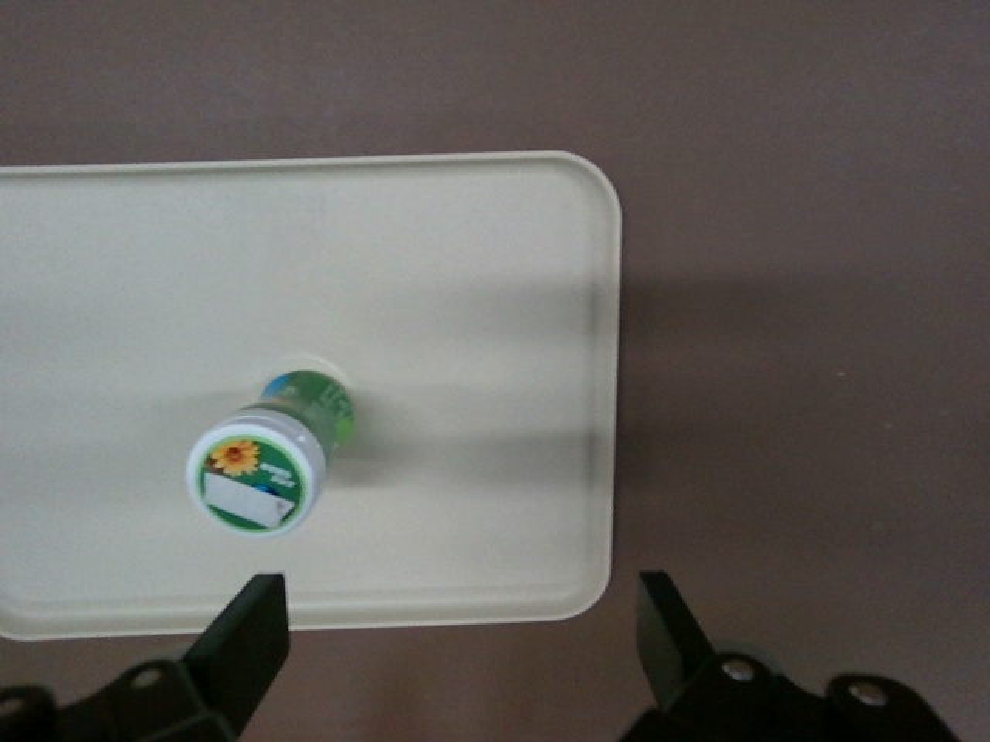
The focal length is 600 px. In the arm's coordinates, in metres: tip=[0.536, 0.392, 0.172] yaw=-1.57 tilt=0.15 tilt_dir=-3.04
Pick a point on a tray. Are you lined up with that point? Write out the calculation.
Tray: pixel (464, 308)
Going straight down, the gripper lands at: (480, 378)
Error right in the image ≈ -0.007 m
Error up in the image ≈ 0.039 m
Image right, in the arm's axes = (cos(yaw), sin(yaw)) = (cos(-1.57), sin(-1.57)) = (0.001, -1.000)
Image up, in the arm's axes = (-sin(yaw), cos(yaw)) = (1.000, 0.001)
Move = error right × image right + error up × image up = -0.007 × (0.001, -1.000) + 0.039 × (1.000, 0.001) = (0.039, 0.007) m
New position = tip + move = (0.536, 0.392) + (0.039, 0.007) = (0.575, 0.399) m
Distance to move = √(0.039² + 0.007²) = 0.040 m
Lined up (within 0.02 m)? 0.040 ≥ 0.02, so no
